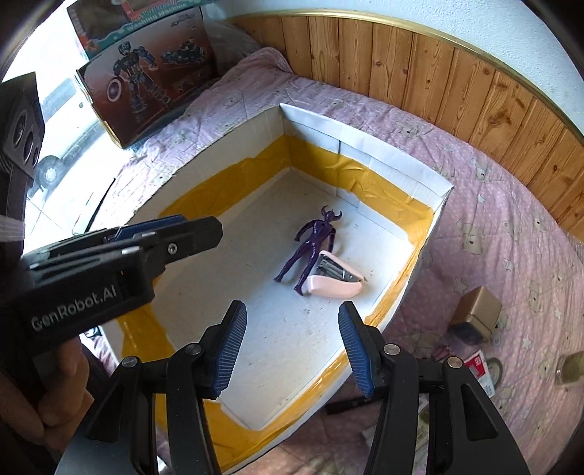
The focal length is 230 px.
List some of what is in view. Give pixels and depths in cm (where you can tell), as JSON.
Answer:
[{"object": "toy robot carton", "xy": [145, 80], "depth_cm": 42.0}, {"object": "pink stapler", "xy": [334, 279], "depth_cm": 23.4}, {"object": "glass jar", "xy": [567, 369]}, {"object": "small brown box", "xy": [474, 314], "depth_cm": 17.5}]

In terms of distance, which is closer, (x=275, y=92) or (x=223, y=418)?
(x=223, y=418)

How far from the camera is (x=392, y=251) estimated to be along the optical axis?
10.34 inches

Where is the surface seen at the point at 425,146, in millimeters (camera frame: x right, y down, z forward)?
(261, -198, 350)

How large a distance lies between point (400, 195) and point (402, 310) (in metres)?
0.13

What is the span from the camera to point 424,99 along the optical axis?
354mm

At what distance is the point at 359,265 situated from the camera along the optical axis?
26.1cm

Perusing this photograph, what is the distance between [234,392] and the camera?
0.681 ft

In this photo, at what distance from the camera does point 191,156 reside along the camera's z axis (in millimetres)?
401

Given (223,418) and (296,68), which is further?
(296,68)

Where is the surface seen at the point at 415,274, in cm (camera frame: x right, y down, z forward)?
(8.5, 1.8, 13.7)

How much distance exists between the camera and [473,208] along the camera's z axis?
0.28 m

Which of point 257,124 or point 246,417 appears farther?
point 257,124

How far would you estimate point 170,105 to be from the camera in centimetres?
55.0

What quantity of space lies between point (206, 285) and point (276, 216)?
0.13 metres

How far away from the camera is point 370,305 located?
0.24 metres

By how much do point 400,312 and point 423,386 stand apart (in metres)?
0.19

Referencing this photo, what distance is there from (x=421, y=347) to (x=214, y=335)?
0.759 ft
